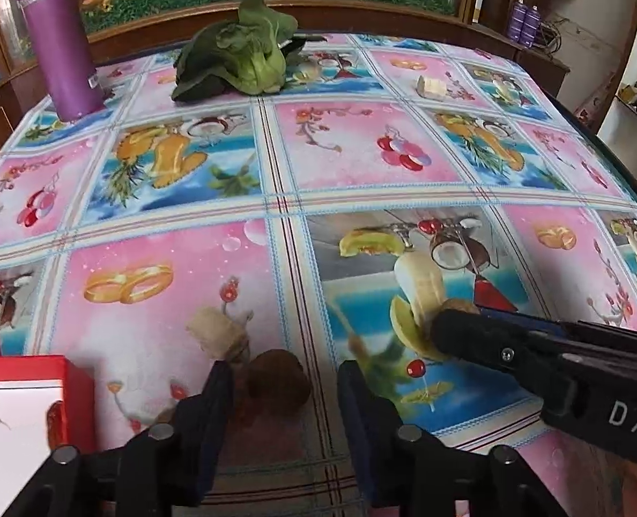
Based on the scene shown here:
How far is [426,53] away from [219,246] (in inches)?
17.25

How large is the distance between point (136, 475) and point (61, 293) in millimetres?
144

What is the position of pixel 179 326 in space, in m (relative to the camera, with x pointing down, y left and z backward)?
(0.031, 0.065, -0.142)

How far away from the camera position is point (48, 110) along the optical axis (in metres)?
0.283

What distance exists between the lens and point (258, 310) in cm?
15.1

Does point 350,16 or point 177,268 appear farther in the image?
point 350,16

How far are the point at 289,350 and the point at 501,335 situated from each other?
88 millimetres

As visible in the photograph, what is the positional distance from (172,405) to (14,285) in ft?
0.470

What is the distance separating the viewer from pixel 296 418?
4.81 inches

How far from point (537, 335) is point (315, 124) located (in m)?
0.228

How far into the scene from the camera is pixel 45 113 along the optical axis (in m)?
0.277

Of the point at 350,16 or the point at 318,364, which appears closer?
the point at 318,364

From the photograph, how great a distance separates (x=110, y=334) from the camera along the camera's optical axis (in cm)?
13.5

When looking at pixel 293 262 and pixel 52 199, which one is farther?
pixel 52 199

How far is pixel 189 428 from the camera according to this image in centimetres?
7.4

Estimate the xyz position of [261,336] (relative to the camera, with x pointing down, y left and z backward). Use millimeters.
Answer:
(35, 25, -144)

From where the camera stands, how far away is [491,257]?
185mm

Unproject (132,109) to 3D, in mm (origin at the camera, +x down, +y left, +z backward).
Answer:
(-162, 187, -279)

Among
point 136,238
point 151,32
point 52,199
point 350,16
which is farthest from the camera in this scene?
point 350,16

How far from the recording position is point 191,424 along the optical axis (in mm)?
76

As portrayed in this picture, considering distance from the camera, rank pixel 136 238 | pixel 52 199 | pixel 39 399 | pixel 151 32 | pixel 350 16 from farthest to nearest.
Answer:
1. pixel 350 16
2. pixel 151 32
3. pixel 52 199
4. pixel 136 238
5. pixel 39 399

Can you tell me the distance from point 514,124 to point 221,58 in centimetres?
32.9

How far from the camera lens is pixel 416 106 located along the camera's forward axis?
303mm
